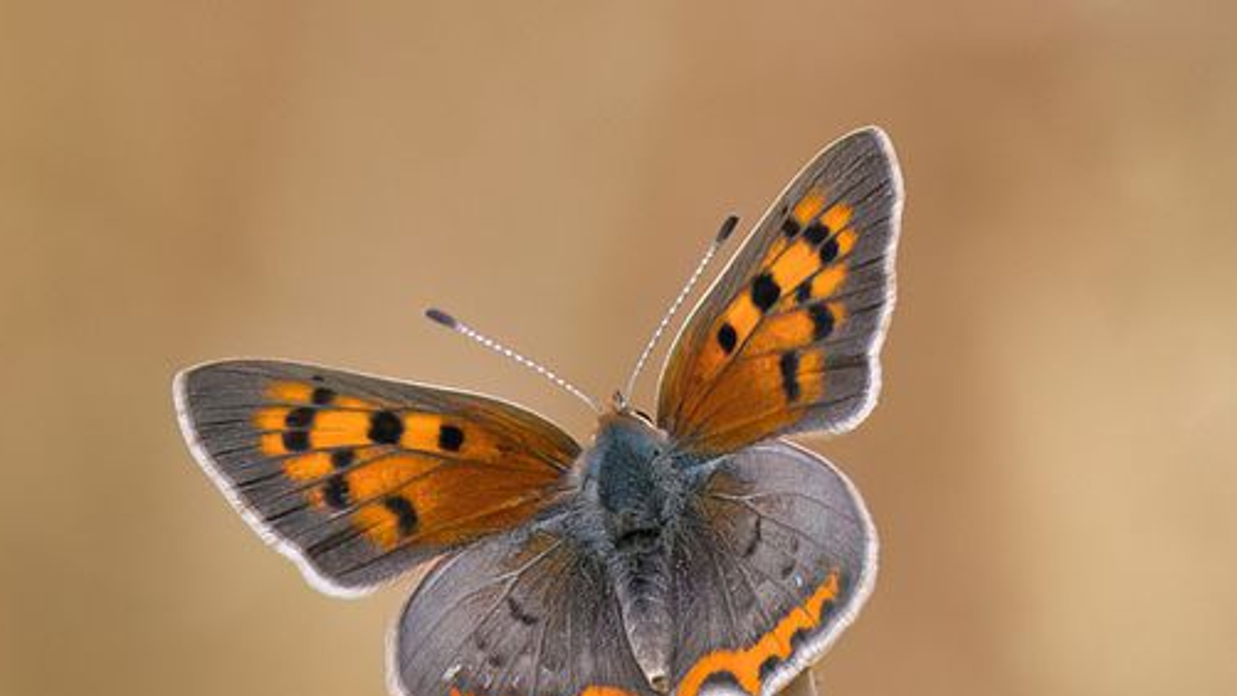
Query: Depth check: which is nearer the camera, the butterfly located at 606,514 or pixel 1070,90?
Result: The butterfly located at 606,514.
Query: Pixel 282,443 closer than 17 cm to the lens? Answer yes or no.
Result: Yes.
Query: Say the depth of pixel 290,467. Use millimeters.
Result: Approximately 124 mm.
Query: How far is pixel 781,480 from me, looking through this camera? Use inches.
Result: Approximately 4.9 in.
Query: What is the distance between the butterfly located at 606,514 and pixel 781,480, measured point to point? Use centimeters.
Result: Approximately 0.8 cm.
